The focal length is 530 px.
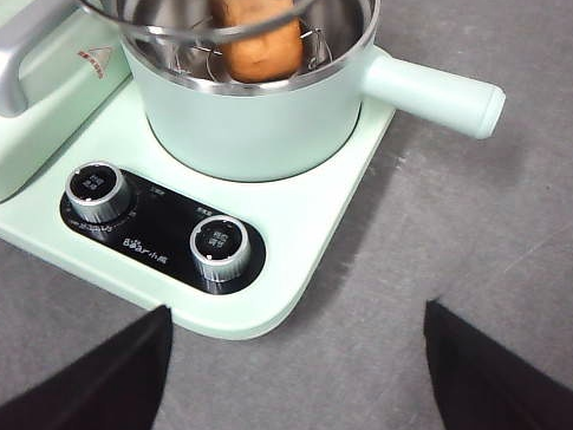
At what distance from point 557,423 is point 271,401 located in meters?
0.27

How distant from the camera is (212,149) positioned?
322 mm

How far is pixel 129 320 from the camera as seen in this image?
1.167 ft

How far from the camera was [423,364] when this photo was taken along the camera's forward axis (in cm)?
34.0

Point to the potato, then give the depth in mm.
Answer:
(265, 56), 312 mm

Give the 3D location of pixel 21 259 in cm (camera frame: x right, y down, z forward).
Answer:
(-18.4, 3.1, 37.9)

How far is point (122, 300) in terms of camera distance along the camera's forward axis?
14.29 inches

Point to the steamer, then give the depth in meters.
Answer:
[266,124], 0.299 meters

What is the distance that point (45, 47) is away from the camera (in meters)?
0.33

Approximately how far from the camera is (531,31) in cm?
50.9

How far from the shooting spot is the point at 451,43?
500mm

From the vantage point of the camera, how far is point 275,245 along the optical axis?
32.2 centimetres

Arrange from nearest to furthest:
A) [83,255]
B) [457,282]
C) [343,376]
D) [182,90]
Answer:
[182,90] → [83,255] → [343,376] → [457,282]

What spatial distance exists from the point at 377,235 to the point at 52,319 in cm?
22.8

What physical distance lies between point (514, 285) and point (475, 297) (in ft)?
0.10

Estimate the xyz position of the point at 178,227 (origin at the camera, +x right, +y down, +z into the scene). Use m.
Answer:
(-0.065, 0.007, 0.323)

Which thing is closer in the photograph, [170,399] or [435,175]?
[170,399]

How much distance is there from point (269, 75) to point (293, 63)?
0.02 meters
